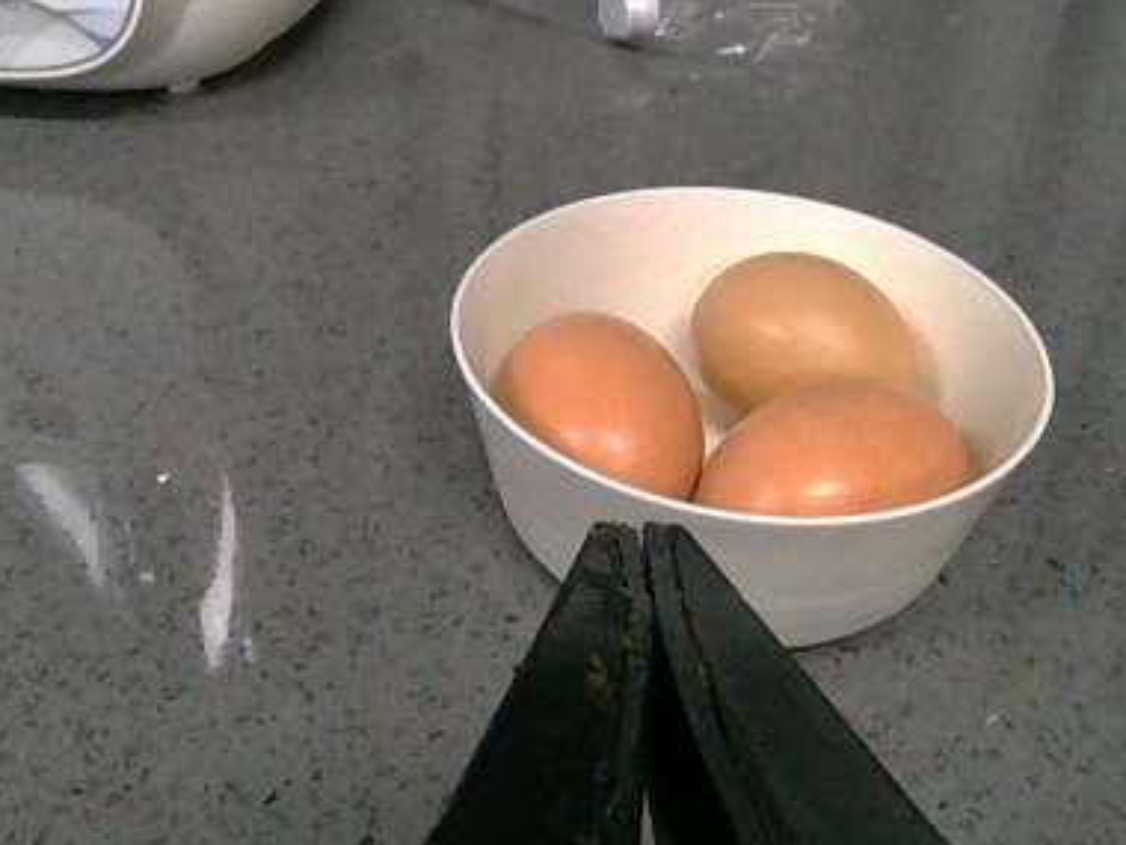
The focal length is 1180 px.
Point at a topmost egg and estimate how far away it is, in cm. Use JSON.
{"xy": [786, 321], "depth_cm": 25.4}
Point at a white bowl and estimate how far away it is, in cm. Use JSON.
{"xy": [635, 256], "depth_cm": 28.5}
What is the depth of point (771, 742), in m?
0.072
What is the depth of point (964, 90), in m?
0.485
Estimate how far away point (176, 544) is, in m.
0.249
